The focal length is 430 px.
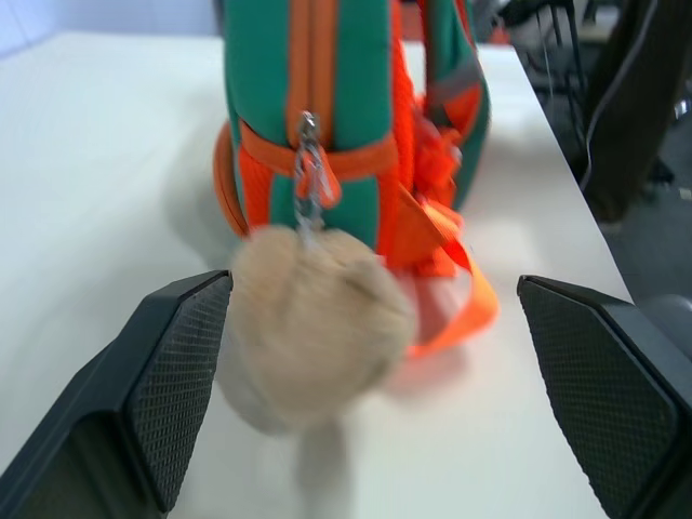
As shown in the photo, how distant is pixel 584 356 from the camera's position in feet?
0.25

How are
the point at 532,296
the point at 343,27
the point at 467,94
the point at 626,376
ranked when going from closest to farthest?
the point at 626,376, the point at 532,296, the point at 343,27, the point at 467,94

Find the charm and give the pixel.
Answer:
(315, 325)

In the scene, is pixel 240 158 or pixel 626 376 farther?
pixel 240 158

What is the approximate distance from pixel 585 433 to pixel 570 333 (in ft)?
0.06

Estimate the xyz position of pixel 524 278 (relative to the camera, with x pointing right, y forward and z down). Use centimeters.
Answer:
(4.5, 10.7, 0.4)

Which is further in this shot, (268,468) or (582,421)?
(268,468)

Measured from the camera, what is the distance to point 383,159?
0.17 metres

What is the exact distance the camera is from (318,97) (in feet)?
0.52

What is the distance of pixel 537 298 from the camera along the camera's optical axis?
9.9 cm

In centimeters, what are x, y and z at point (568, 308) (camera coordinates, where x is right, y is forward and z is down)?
(4.4, 8.4, 0.9)

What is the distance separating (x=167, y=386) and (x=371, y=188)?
12.6 cm

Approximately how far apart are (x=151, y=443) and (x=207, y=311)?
0.03 metres

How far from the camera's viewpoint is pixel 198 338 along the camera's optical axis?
8.3 cm

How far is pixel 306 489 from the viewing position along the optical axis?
177 millimetres

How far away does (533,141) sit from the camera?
423mm

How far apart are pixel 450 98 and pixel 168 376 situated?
0.23 metres

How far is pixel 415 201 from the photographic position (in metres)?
0.20
